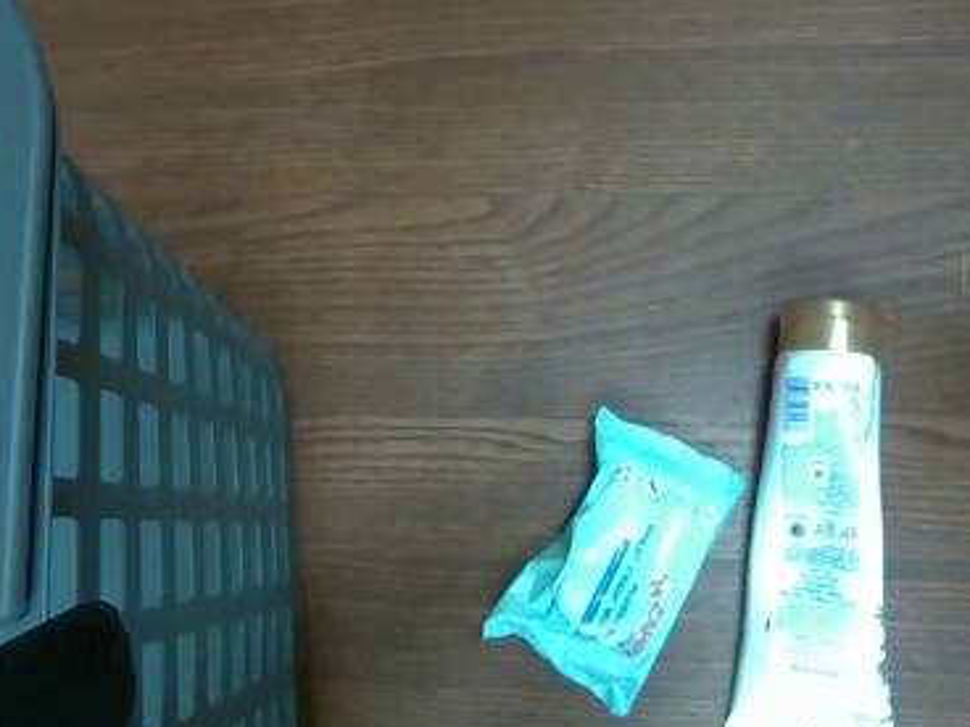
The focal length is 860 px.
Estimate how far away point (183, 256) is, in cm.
48.1
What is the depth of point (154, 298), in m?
0.28
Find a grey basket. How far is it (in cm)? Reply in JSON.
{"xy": [3, 462], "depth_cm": 16.9}
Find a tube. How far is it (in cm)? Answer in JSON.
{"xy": [813, 694], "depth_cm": 38.4}
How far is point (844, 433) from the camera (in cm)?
39.9
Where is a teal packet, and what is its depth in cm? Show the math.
Pixel: (591, 601)
Opposite edges: (556, 668), (678, 443)
Apparent span = sqrt((678 - 556)**2 + (668 - 443)**2) = 256 px
Actual span ~ 12.2 cm
Depth = focal length * actual span / apparent span = 860 * 12.2 / 256 = 41.0 cm
